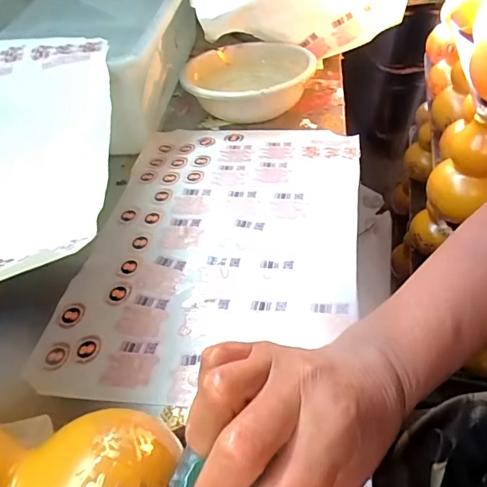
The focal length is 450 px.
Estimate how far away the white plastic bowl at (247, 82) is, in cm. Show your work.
Edge pixels: (180, 74), (314, 74)
Real size ≈ 20.4 cm
Apparent size = 314 - 180 = 134 px
Depth = focal length × real size / apparent size = 450 × 20.4 / 134 = 68.5 cm
